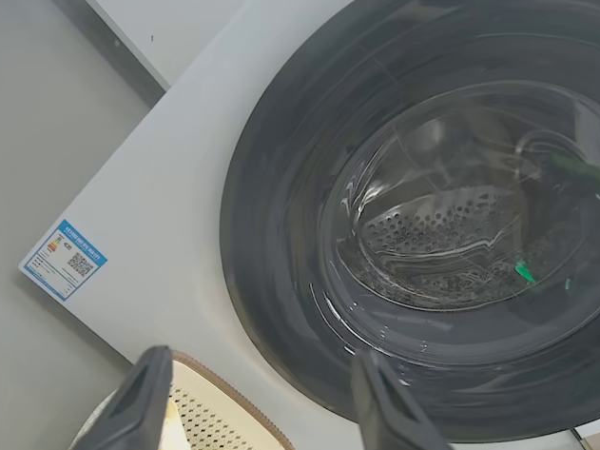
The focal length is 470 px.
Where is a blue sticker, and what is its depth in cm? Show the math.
Position in the image: (64, 263)
Edge pixels: (44, 243), (85, 281)
Span in the image = √((85 − 44)² + (281 − 243)²) = 56 px
Physical span ≈ 6.3 cm
Depth = focal length × physical span / span in the image = 470 × 6.3 / 56 = 52.9 cm
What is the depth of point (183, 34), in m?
0.89
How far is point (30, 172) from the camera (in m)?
0.70
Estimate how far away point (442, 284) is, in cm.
52.9
